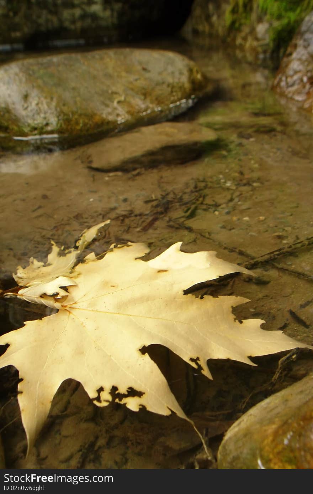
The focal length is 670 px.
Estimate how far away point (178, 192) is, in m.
0.829
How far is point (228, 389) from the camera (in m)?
0.595
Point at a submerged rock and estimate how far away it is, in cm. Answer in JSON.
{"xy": [149, 147], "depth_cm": 95.1}
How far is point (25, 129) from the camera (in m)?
1.091
